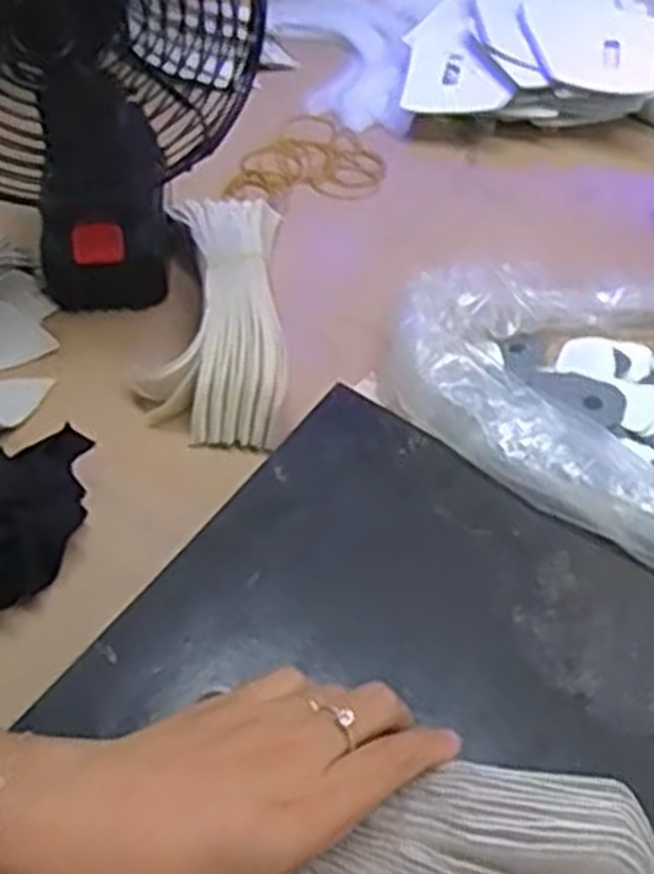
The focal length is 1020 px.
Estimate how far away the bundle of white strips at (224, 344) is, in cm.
61.7
